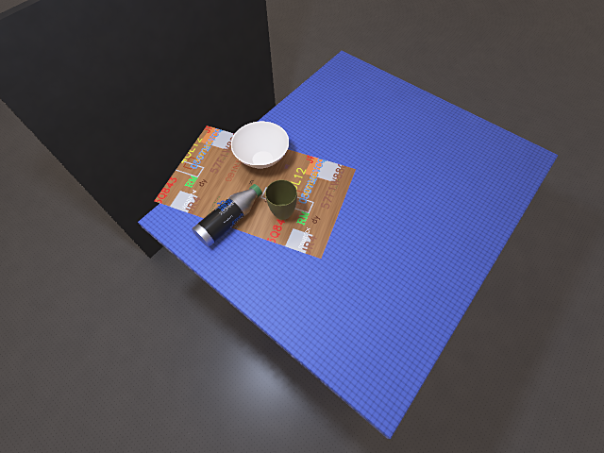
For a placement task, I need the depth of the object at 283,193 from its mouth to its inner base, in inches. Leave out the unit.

3.0

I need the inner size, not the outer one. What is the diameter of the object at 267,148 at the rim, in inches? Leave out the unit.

5.2

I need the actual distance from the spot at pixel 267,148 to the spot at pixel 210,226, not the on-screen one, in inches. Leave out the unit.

10.8

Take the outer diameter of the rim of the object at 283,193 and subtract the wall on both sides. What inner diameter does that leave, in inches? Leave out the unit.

2.6

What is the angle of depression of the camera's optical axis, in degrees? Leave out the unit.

61

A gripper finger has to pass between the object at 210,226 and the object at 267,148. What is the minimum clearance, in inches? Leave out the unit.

1.6

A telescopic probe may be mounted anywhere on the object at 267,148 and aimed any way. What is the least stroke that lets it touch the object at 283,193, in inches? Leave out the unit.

2.4

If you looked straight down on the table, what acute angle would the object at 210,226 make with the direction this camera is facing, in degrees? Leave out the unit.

43

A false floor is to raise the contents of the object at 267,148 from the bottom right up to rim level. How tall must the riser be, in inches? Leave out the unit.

2.4

